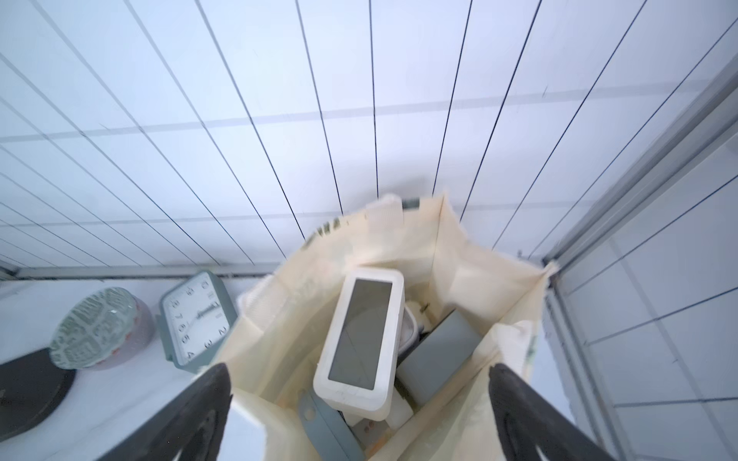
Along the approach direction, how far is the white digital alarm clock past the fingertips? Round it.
12 centimetres

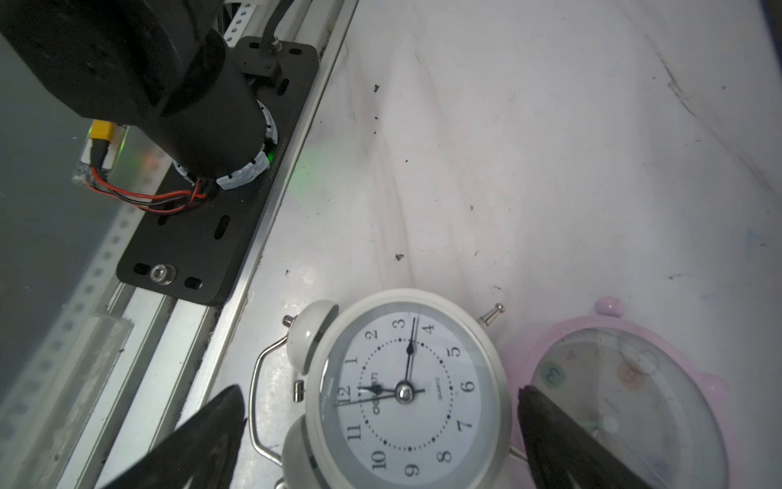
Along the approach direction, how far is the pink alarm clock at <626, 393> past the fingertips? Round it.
2 centimetres

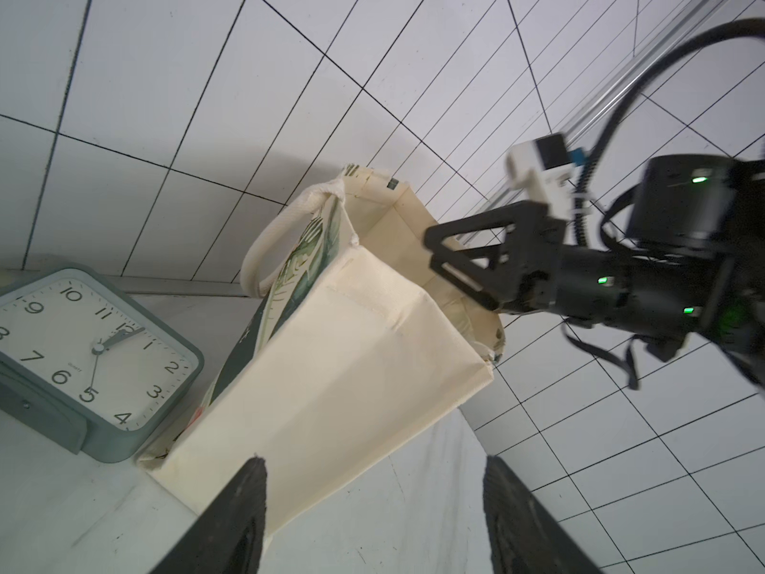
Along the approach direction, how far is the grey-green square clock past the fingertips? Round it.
14 centimetres

